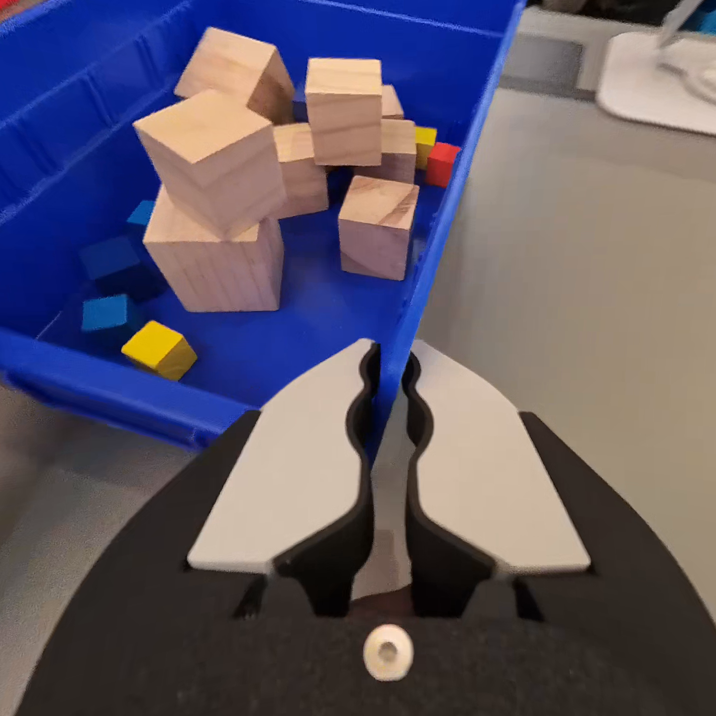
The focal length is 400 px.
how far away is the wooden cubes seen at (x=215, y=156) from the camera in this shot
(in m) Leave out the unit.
0.168
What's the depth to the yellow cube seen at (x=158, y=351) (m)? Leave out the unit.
0.199
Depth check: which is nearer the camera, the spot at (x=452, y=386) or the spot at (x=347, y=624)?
spot at (x=347, y=624)
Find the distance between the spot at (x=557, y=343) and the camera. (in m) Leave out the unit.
0.221
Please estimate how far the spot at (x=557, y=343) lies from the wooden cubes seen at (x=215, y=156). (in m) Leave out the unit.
0.192
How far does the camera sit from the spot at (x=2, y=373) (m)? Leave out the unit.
0.157
